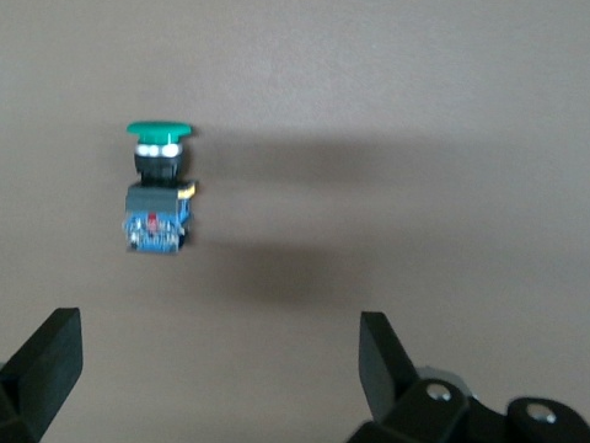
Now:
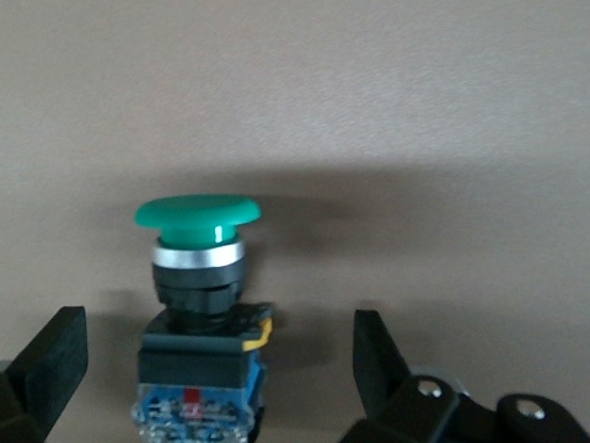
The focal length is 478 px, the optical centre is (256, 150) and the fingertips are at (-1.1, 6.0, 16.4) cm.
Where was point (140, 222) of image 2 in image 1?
[127, 130]
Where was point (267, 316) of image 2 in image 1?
[193, 184]
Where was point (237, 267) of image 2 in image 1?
[178, 157]
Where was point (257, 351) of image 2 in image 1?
[186, 200]
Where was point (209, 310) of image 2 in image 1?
[162, 177]
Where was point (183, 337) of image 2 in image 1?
[149, 188]
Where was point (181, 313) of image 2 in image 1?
[148, 178]
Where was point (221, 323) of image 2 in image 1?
[168, 184]
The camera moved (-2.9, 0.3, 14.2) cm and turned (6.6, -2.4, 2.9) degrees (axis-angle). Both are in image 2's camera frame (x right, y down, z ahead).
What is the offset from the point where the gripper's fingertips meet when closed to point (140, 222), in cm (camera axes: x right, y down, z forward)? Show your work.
Match in image 1: (127, 130)
Lens distortion: small
With the camera's turn undone = (127, 130) rotated by (-6.6, 2.4, -2.9) degrees = (149, 191)
Parallax in y = 191 - 222 = -31 px
Pixels from centre = 191 - 150 = 41 px
Depth = (focal length · move down - pixels from centre · move ahead) / parallax = (478 · 0.3 - 41 · 14.2) / (-31) = (143.4 - 582.2) / (-31) = -438.8 / (-31) = 14.2 cm
Right of the camera = (x - centre x) · depth / focal length = (140 - 256) · 14.2 / 478 = -3.4 cm
Down from the camera = (y - centre y) · depth / focal length = (222 - 150) · 14.2 / 478 = 2.1 cm
Offset = (right, down, depth) - fingertips = (-3.4, 2.1, 14.2) - (-1.1, 6.0, 16.4) = (-2.3, -3.9, -2.2) cm
Between the fingers? no
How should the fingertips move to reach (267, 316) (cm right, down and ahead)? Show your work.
Match in image 1: (193, 184)
Lens distortion: small
With the camera's turn undone = (193, 184) rotated by (-6.6, 2.4, -2.9) degrees = (216, 242)
Parallax in y = 242 - 316 = -74 px
Pixels from centre = 242 - 150 = 92 px
Depth = (focal length · move down - pixels from centre · move ahead) / parallax = (478 · 0.3 - 92 · 14.2) / (-74) = (143.4 - 1306.4) / (-74) = -1163 / (-74) = 15.7 cm
Right of the camera = (x - centre x) · depth / focal length = (267 - 256) · 15.7 / 478 = 0.4 cm
Down from the camera = (y - centre y) · depth / focal length = (316 - 150) · 15.7 / 478 = 5.5 cm
Offset = (right, down, depth) - fingertips = (0.4, 5.5, 15.7) - (-1.1, 6.0, 16.4) = (1.5, -0.5, -0.7) cm
Between the fingers? yes
